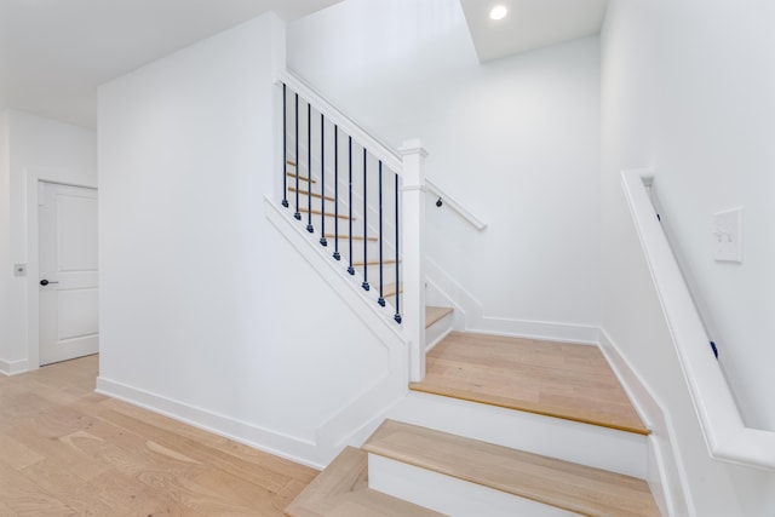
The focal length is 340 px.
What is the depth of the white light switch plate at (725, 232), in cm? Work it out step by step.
Edges: (727, 209), (727, 262)
Actual size ≈ 12.2 cm
Size in pixels = 262 - 209 = 53 px
Distance = focal length · actual size / size in pixels = 340 · 12.2 / 53 = 78.3 cm
